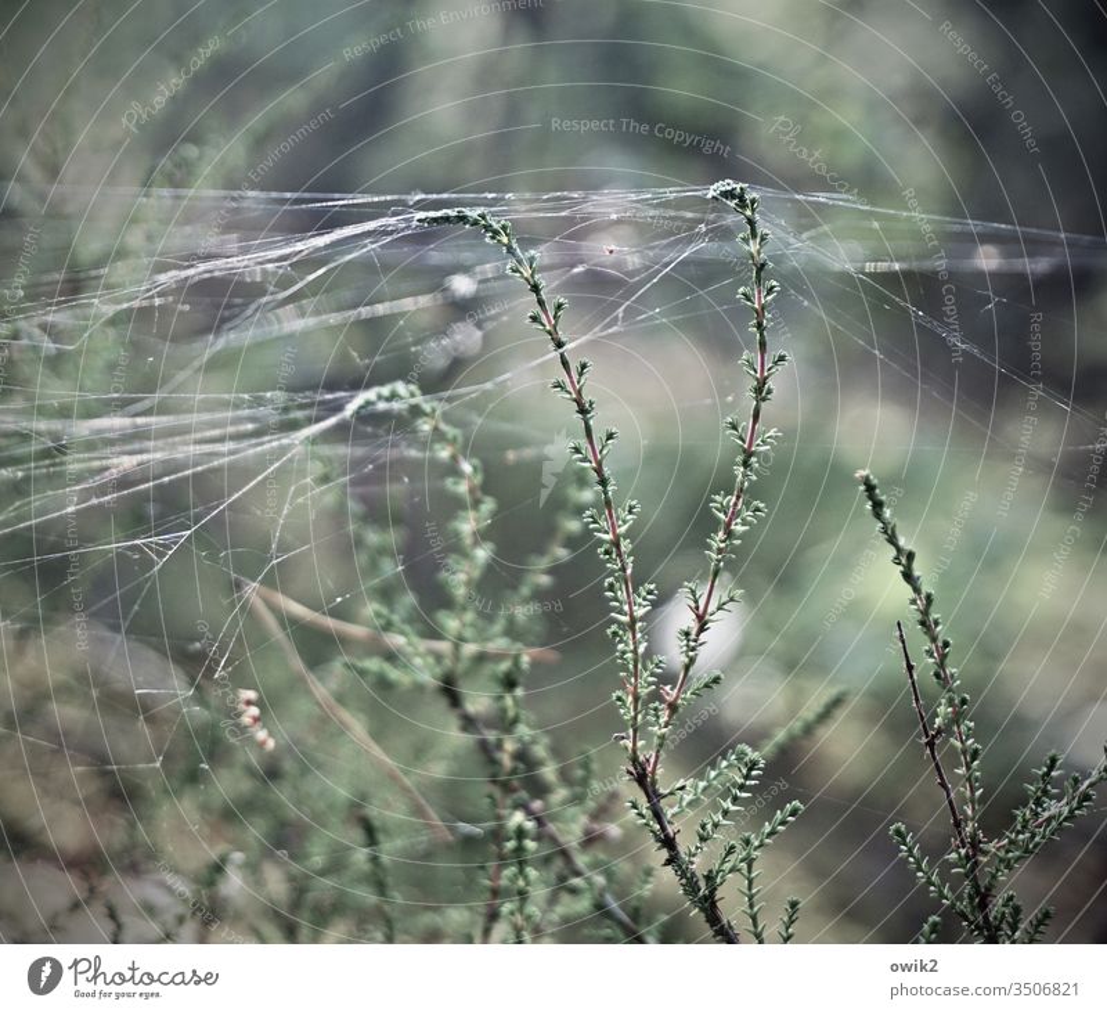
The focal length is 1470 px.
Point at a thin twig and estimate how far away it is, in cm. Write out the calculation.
Location: (948, 789)
Edges: (895, 623), (992, 939)
Size in pixels = sqrt((992 - 895)**2 + (939 - 623)**2) = 331 px
True size ~ 6.1 cm
Distance from the camera = focal length * true size / size in pixels = 1470 * 6.1 / 331 = 27.1 cm
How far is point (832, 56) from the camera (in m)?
0.38
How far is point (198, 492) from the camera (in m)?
0.34
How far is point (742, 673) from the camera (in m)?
0.39
